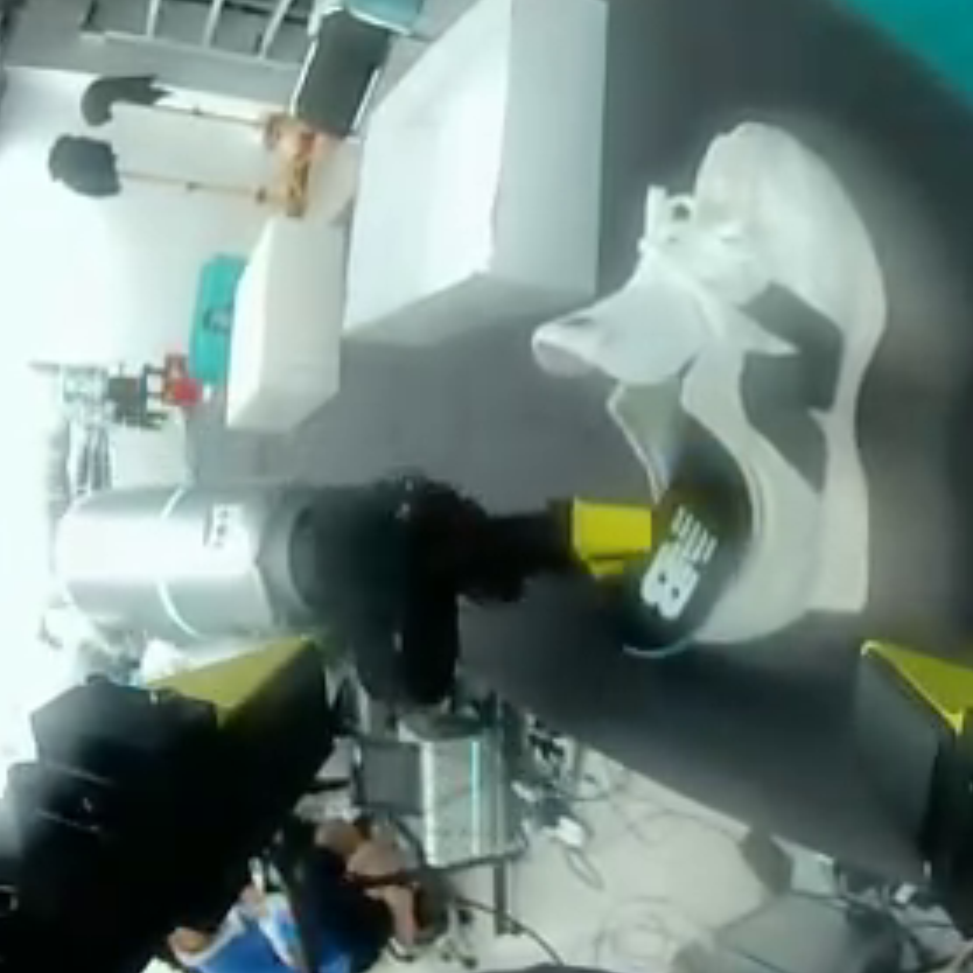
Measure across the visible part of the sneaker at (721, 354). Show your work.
True size ≈ 23.2 cm
Opposite edges: (669, 194), (804, 610)
Size in the image = √((804 - 669)² + (610 - 194)²) = 437 px
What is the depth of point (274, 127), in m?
4.414
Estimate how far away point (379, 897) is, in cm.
203.7
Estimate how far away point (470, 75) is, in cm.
74.0
